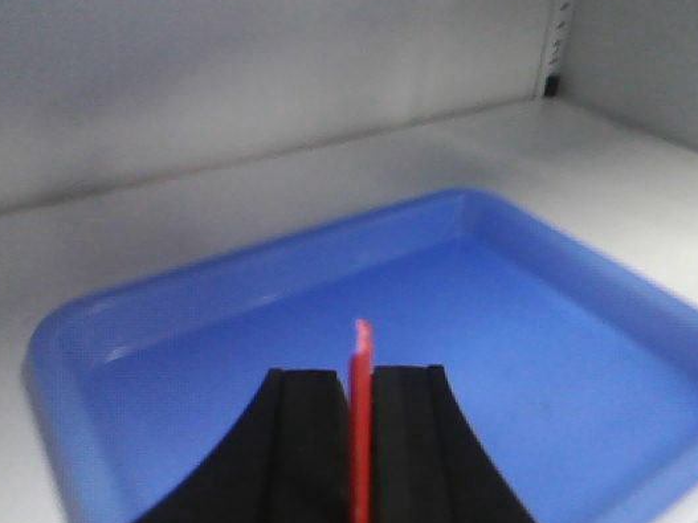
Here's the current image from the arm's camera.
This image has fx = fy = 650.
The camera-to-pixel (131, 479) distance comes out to 291 mm.
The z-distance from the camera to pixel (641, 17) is 655 mm.
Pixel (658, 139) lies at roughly 666 mm from the camera.
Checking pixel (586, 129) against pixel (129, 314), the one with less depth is pixel (129, 314).
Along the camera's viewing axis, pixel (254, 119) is 581 mm out.
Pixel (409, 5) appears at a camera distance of 610 mm.
